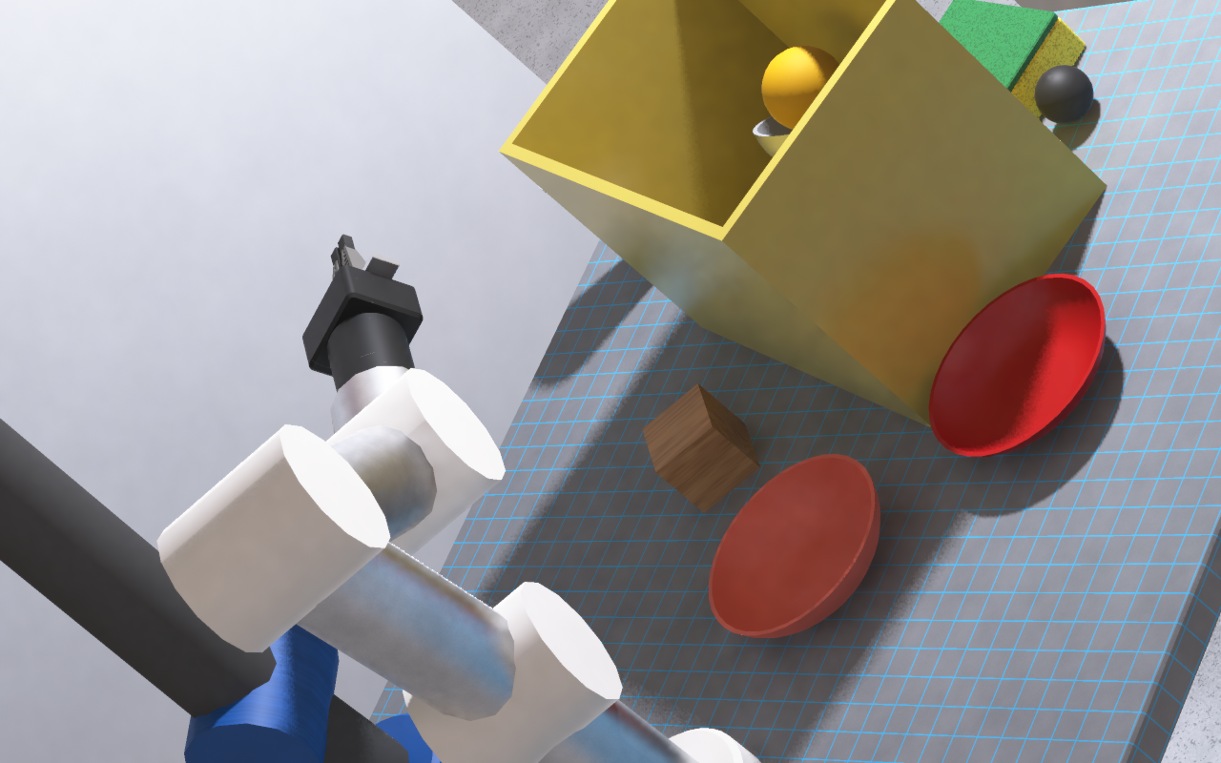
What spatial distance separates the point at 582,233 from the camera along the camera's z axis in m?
3.510

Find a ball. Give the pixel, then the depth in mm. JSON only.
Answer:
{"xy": [796, 82], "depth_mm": 2872}

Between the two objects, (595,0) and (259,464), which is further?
(595,0)

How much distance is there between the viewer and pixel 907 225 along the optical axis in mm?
2809

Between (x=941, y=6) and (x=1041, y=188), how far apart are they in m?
1.538

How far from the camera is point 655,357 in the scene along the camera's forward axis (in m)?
3.129

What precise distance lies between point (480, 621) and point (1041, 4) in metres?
1.146

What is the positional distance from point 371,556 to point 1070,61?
72.4cm

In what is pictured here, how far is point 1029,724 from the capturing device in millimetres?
2628

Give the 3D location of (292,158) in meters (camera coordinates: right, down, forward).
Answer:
(-0.243, -0.170, 3.324)

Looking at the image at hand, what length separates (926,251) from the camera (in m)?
2.822

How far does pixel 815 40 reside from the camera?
301.0cm

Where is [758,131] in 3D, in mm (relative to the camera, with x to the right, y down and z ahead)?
(100, -170, 2946)

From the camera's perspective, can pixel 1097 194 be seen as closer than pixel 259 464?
No

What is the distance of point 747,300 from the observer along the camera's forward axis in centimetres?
288.2

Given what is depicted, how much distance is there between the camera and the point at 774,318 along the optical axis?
113.19 inches

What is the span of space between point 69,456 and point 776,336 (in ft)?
1.879

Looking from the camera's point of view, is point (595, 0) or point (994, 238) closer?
point (994, 238)
